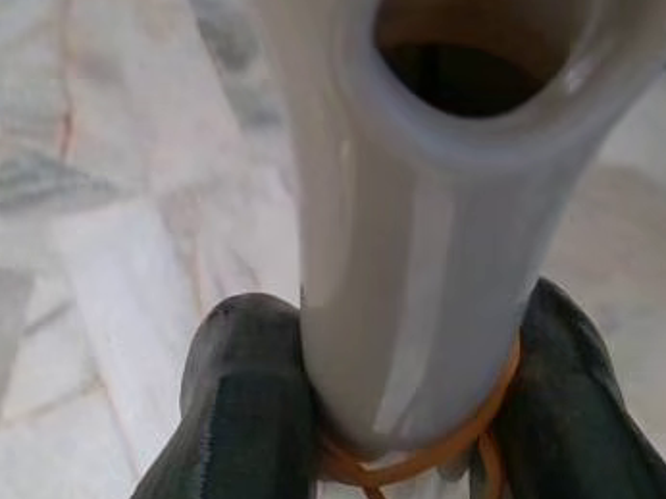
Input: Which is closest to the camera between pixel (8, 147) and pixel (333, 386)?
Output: pixel (333, 386)
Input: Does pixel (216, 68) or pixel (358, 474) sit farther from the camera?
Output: pixel (216, 68)
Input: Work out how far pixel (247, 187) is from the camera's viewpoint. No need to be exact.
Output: around 102 centimeters
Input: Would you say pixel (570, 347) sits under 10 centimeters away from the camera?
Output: yes
